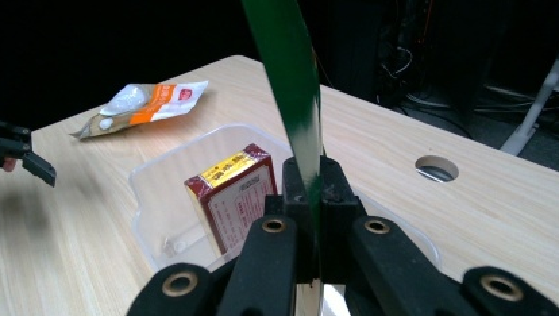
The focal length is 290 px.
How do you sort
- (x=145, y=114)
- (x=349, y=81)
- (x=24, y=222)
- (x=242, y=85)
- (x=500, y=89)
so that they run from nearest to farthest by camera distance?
(x=24, y=222) → (x=145, y=114) → (x=242, y=85) → (x=349, y=81) → (x=500, y=89)

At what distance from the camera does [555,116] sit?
152.5 cm

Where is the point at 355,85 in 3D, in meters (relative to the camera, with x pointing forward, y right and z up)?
(1.483, 0.386, 0.366)

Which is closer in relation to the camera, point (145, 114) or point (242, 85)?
point (145, 114)

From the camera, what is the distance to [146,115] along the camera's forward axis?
1.520 feet

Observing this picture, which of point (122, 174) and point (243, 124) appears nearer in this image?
point (243, 124)

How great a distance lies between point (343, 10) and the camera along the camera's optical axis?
1311 millimetres

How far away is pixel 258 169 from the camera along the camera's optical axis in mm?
205

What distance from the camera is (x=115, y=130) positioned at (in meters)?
0.466

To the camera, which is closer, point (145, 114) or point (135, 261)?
point (135, 261)

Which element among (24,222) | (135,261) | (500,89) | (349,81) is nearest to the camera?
(135,261)

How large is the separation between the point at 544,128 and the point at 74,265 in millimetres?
1984

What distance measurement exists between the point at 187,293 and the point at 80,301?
0.976 feet

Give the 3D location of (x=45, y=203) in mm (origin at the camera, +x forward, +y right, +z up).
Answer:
(379, -305, -59)

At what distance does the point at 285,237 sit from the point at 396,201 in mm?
293

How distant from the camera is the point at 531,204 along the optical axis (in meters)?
0.308

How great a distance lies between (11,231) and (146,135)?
0.686ft

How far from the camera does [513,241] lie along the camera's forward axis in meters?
0.277

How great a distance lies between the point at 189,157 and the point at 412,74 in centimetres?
164.7

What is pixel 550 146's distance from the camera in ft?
4.559

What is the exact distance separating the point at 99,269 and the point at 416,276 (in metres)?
0.332

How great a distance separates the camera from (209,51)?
1093 millimetres

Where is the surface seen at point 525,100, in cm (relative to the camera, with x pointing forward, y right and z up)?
(163.1, 138.0, 32.2)
